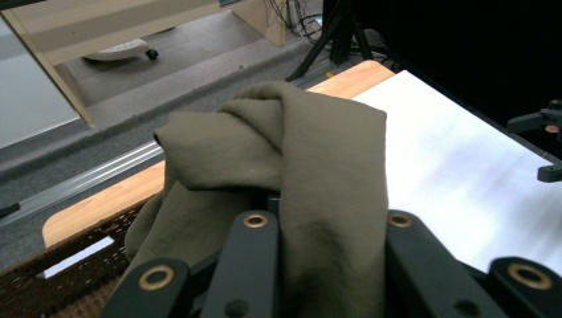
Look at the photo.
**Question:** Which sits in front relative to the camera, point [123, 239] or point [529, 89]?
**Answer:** Point [123, 239], I think.

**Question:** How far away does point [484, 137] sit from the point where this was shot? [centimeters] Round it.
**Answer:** 58 centimetres.

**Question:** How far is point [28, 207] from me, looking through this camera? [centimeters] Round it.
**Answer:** Estimated at 110 centimetres.

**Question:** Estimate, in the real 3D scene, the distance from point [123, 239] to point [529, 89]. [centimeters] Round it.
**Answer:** Somewhere around 146 centimetres.

